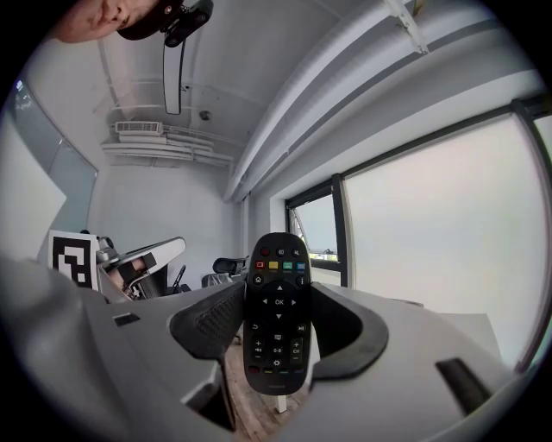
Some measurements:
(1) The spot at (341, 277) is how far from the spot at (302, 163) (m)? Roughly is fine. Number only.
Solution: 1.15
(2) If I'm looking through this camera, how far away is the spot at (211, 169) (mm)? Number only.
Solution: 2493
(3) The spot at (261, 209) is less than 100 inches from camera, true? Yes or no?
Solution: yes
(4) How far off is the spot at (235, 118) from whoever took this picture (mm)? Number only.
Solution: 1895
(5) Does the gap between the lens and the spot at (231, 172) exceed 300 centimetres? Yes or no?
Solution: no
